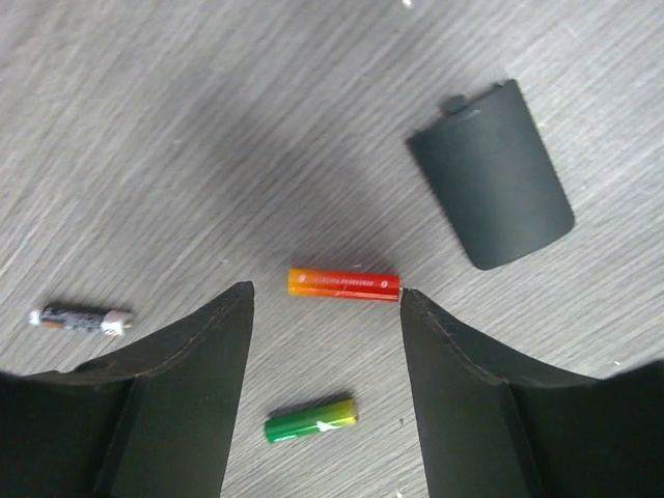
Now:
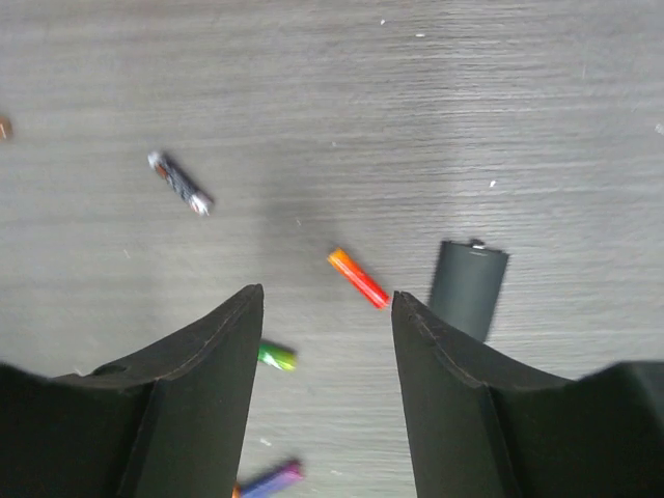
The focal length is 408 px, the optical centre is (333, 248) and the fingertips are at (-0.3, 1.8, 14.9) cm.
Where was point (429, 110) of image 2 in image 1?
out of view
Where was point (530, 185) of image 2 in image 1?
out of view
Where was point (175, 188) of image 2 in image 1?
[76, 328]
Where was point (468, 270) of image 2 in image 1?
[473, 147]
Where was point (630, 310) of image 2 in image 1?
out of view
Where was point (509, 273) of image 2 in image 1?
[537, 102]
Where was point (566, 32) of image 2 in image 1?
out of view
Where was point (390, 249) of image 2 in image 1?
[350, 205]
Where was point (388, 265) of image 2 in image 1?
[363, 226]
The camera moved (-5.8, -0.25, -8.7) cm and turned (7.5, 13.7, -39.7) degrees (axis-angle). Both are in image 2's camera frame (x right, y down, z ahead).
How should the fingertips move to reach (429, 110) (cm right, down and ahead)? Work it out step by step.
Same point in image 1: out of view, so can't triangulate
Depth by eye ≈ 22.4 cm
Right of the camera = (x - centre x) * depth / focal length = (429 - 333) * 22.4 / 408 = 5.3 cm
Down from the camera = (y - centre y) * depth / focal length = (110 - 248) * 22.4 / 408 = -7.6 cm
From the fingertips = (right, down, depth) - fingertips = (5.3, -7.6, 22.4) - (-0.3, 1.8, 14.9) = (5.6, -9.4, 7.5) cm
Would the fingertips close on that exact spot? no
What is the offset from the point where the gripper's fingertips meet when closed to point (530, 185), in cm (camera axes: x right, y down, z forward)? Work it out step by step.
Same point in image 1: out of view, so can't triangulate
Depth by eye ≈ 22.8 cm
Right of the camera = (x - centre x) * depth / focal length = (530 - 333) * 22.8 / 408 = 11.0 cm
Down from the camera = (y - centre y) * depth / focal length = (185 - 248) * 22.8 / 408 = -3.5 cm
From the fingertips = (right, down, depth) - fingertips = (11.0, -3.5, 22.8) - (-0.3, 1.8, 14.9) = (11.3, -5.3, 7.9) cm
Would the fingertips close on that exact spot? no
